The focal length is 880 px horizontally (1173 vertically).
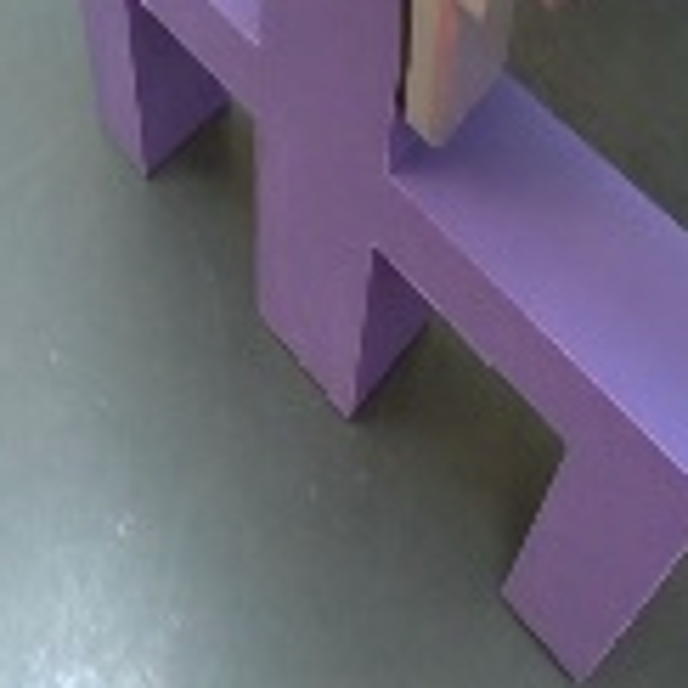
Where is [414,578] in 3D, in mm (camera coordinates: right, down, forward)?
(15, 37, 196)

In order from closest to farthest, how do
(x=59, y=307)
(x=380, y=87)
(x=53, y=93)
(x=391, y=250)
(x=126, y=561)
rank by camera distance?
(x=380, y=87)
(x=391, y=250)
(x=126, y=561)
(x=59, y=307)
(x=53, y=93)

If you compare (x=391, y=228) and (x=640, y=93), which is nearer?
(x=391, y=228)

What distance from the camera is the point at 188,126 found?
231 millimetres

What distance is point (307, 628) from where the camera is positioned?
0.189 meters

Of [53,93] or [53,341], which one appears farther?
[53,93]

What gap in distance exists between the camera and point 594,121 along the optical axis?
22.8 centimetres

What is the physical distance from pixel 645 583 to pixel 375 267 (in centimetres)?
6.2

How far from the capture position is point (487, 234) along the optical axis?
14.5 centimetres

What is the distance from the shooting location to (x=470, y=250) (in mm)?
144

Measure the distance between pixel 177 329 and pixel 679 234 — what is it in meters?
0.116

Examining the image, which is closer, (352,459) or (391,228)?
(391,228)

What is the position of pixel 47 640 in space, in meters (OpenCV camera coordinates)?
(-0.060, 0.045, 0.183)

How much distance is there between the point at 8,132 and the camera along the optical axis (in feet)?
0.754

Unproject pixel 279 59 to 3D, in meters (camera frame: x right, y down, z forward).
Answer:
(-0.012, -0.039, 0.156)

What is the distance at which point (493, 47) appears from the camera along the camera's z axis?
0.447ft

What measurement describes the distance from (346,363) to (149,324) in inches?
2.03

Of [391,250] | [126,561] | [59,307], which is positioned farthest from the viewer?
[59,307]

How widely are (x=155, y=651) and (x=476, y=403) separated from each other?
83 millimetres

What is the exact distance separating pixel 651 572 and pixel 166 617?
0.096m

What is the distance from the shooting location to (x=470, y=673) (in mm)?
189

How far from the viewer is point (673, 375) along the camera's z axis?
0.451 feet
